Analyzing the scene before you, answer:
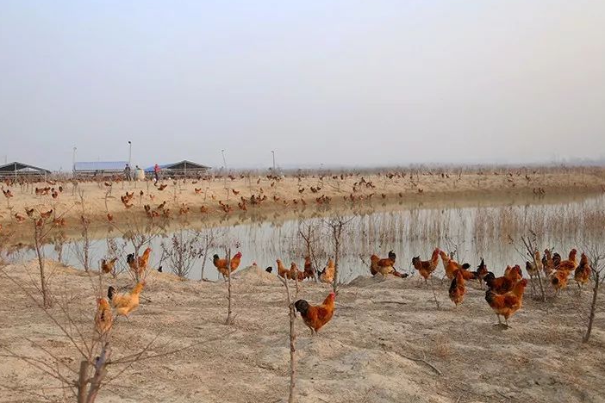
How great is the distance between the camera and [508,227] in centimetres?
1824

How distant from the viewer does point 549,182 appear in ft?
157

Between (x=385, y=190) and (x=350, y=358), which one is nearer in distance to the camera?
(x=350, y=358)

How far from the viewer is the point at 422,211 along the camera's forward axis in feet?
92.2

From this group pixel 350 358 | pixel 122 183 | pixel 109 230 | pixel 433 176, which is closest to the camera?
pixel 350 358

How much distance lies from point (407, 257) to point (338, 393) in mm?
11175

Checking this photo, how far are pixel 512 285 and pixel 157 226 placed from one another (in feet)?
59.6

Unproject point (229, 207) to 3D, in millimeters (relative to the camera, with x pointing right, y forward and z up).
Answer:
(-4020, 28512, -360)

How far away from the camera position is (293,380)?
4.55m

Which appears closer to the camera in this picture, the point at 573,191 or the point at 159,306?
the point at 159,306

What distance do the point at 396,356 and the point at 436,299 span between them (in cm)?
303

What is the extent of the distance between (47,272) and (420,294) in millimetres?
7531

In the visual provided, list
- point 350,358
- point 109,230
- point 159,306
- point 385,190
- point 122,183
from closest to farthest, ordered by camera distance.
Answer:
point 350,358 → point 159,306 → point 109,230 → point 122,183 → point 385,190

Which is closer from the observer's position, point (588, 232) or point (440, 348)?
point (440, 348)

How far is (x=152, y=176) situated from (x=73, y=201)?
1855 cm

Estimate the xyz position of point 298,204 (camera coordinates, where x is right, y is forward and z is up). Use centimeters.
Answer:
(-25, 3275, -20)

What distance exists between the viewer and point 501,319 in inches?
303

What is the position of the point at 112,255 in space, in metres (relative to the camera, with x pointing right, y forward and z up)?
(-5.19, 14.09, -1.47)

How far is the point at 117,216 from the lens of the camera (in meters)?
25.5

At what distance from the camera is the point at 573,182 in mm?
46846

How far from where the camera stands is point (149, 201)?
2809 cm

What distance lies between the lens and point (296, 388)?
5111 mm

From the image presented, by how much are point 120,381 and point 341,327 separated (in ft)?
10.2
